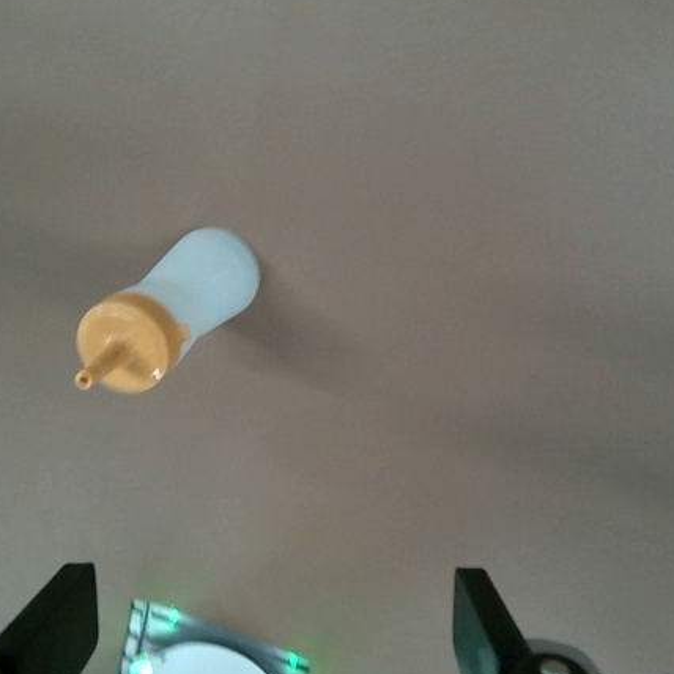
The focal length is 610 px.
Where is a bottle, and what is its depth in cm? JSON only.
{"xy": [139, 331], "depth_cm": 31.4}
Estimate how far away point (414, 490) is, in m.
0.519
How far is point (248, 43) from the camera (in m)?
0.402
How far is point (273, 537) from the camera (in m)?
0.566
